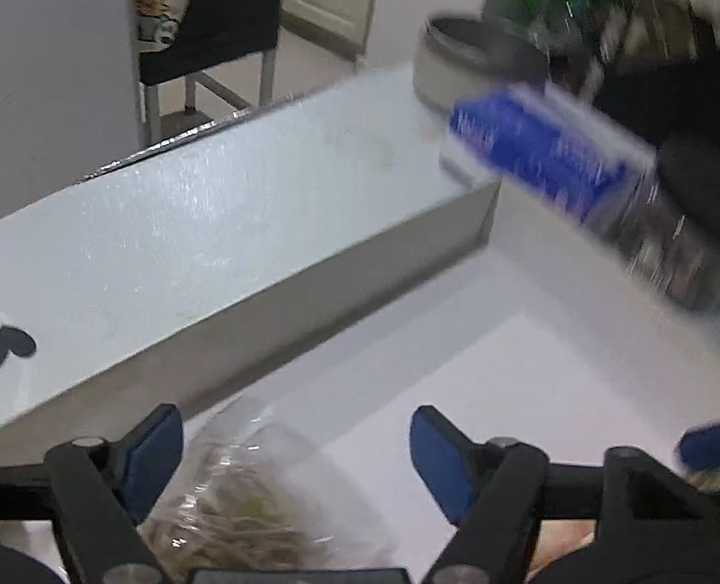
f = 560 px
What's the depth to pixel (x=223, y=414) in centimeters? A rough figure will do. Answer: 23 cm.
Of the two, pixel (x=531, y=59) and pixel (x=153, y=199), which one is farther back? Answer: Pixel (x=531, y=59).
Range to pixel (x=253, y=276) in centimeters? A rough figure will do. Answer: 29 cm.
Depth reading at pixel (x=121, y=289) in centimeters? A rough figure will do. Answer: 27 cm.
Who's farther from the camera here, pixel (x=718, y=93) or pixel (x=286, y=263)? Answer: Pixel (x=718, y=93).
